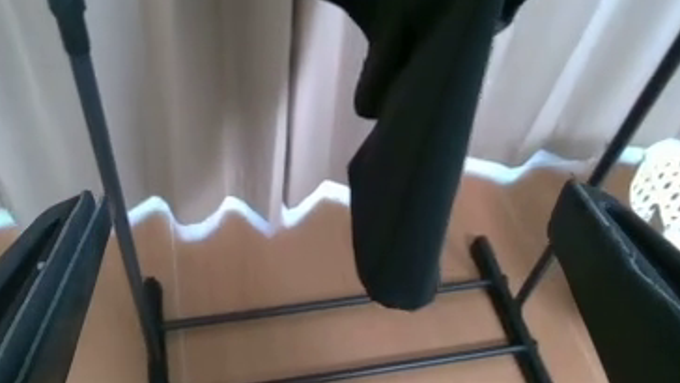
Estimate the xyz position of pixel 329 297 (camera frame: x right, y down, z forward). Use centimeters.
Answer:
(-2.4, 24.1, 135.6)

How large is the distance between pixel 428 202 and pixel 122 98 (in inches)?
29.74

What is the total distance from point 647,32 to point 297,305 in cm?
90.0

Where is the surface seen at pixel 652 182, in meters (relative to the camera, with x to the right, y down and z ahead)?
(0.610, -0.015, 1.250)

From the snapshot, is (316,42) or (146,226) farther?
(146,226)

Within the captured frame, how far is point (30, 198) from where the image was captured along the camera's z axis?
128.1 centimetres

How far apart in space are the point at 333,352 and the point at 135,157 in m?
0.595

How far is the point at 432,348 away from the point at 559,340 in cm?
28.5

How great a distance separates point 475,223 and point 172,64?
2.813ft

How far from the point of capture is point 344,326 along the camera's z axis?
1319mm

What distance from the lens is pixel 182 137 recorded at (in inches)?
49.13

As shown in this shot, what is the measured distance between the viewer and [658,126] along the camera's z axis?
1.488 m

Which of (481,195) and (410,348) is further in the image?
(481,195)

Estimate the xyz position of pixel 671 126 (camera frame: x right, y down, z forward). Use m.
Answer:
(0.761, -0.147, 1.485)

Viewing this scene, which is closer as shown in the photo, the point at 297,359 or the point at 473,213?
the point at 297,359

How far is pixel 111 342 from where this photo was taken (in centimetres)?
122.5

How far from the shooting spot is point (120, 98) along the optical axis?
1.159m

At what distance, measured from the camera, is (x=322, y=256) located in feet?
4.695

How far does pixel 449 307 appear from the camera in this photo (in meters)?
1.389

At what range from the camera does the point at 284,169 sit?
1383 mm

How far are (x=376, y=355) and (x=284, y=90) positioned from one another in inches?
22.97
